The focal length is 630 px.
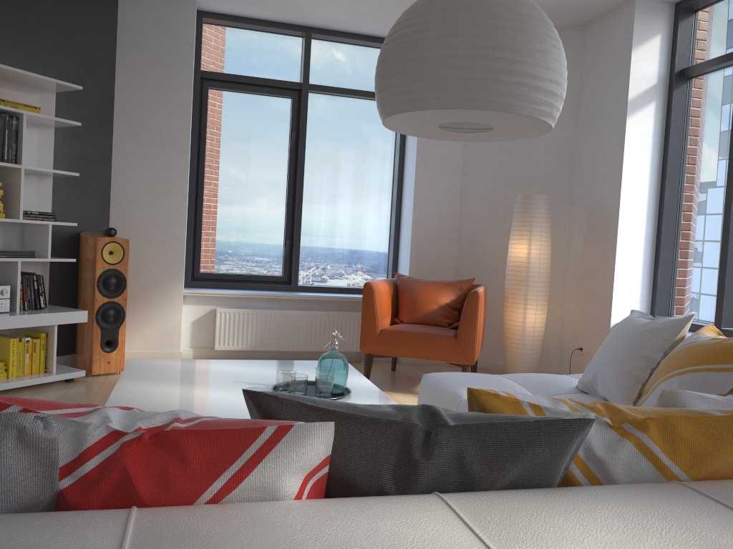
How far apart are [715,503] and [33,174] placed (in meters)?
4.66

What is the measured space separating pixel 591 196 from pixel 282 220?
8.86 ft

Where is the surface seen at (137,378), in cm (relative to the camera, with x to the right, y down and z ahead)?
(-97, 44, 270)

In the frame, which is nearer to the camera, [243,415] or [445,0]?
[445,0]

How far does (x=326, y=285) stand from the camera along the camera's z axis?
6018mm

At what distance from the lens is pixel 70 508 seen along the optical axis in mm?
865

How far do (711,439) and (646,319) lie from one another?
2.07 meters

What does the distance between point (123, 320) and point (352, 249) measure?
2.24 m

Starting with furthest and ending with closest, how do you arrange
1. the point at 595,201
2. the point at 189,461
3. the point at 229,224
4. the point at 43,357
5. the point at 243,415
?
the point at 229,224
the point at 595,201
the point at 43,357
the point at 243,415
the point at 189,461

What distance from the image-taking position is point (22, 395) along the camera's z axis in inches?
156

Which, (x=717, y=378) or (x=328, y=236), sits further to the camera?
(x=328, y=236)

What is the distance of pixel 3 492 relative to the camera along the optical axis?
0.79m

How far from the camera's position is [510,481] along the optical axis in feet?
3.16

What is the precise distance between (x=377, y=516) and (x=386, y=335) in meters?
3.90

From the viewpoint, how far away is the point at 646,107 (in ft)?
15.5

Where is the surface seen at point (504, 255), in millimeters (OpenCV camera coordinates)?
(1219, -168, 5617)

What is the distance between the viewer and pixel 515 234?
200 inches

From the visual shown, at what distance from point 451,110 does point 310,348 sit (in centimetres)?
402

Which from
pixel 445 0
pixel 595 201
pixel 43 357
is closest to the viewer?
pixel 445 0

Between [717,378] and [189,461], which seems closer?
[189,461]

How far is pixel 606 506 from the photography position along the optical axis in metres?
0.87

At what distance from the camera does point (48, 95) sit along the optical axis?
451 centimetres

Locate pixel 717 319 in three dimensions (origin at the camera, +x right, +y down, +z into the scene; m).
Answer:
(2.33, 0.30, 4.21)
